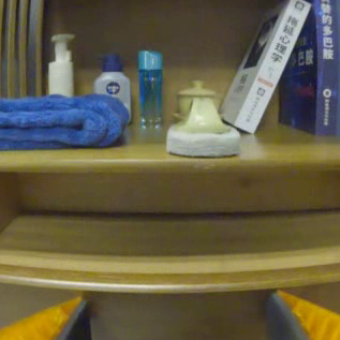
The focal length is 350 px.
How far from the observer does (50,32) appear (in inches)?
24.40

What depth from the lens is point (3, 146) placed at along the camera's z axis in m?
0.375

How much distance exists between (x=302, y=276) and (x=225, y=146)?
209 mm

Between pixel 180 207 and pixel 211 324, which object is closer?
pixel 211 324

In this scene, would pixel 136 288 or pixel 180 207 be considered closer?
pixel 136 288

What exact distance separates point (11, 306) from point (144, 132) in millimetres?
416

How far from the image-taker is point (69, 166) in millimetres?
329

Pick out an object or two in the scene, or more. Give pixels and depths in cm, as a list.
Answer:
- folded blue towel (48, 122): 36.3 cm

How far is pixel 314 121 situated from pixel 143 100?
0.284 metres

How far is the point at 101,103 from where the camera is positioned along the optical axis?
37.7 centimetres

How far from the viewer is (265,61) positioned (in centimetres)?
47.8

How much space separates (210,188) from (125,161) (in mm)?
175

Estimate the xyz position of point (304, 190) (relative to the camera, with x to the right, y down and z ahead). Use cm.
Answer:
(19.1, 3.3, 47.0)

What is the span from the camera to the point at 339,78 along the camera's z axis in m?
0.468

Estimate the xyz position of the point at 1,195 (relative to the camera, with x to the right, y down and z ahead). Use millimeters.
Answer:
(-221, 39, 422)

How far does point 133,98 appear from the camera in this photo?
64.5cm

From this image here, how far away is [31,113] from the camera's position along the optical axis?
365mm

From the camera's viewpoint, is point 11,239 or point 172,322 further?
point 11,239
